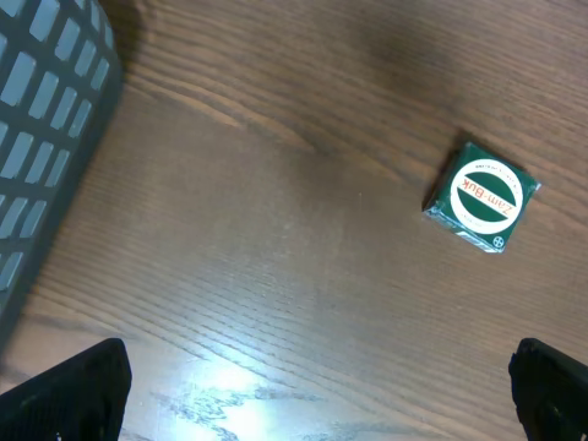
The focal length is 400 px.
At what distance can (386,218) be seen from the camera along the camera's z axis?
12.37 inches

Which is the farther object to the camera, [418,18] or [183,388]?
[418,18]

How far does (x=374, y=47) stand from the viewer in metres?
0.33

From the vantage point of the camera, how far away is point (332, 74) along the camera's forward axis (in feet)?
1.06

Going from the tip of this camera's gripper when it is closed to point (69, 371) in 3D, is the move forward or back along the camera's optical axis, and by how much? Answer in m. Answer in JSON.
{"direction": "back", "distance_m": 0.018}

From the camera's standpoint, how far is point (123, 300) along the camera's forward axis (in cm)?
31.2

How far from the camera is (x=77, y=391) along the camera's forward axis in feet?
0.26

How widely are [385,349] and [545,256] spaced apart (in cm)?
15.1

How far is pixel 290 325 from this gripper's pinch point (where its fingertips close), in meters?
0.22

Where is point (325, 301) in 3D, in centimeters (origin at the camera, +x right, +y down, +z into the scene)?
(2.5, 6.4, 31.0)

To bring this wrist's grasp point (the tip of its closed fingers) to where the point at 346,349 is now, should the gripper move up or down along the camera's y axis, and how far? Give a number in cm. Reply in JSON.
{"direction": "down", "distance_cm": 6.7}

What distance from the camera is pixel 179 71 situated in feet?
1.07

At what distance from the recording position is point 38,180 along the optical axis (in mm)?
252

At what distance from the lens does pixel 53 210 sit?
0.968 feet

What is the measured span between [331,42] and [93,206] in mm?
231

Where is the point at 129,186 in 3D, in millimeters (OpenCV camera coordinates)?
(-128, -26, 318)

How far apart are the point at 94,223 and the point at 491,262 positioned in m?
0.32

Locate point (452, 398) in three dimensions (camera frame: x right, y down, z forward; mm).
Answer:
(124, 140, 303)

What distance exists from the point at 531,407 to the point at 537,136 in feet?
0.98

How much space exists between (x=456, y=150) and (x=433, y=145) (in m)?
0.02

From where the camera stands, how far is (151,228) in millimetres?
316

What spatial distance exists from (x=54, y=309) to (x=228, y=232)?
14.4cm

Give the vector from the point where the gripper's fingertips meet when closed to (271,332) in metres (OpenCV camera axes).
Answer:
(-0.022, 0.053, 0.213)
